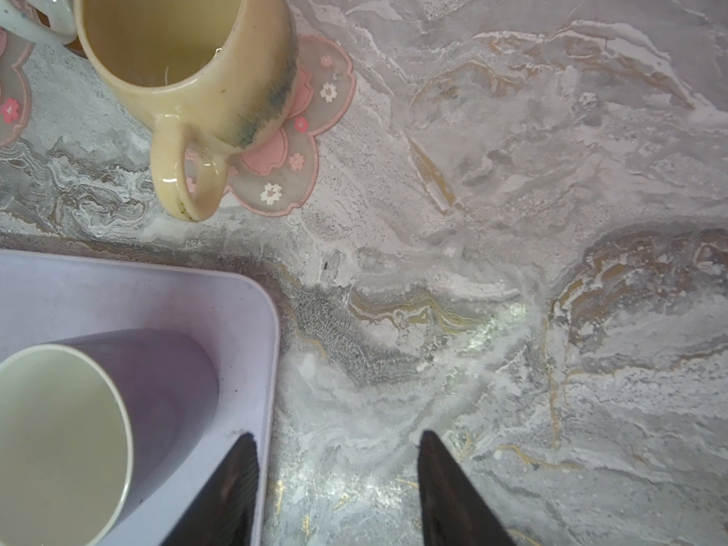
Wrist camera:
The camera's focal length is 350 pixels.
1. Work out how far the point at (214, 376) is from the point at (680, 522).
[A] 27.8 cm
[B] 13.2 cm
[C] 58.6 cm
A
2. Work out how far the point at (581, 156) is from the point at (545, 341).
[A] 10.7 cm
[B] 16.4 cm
A
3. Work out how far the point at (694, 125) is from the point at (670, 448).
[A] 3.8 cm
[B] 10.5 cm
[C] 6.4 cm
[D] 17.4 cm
D
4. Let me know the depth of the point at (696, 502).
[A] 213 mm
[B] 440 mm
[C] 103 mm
A
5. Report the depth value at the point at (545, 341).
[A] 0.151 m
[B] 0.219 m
B
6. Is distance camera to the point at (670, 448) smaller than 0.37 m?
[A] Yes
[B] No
A
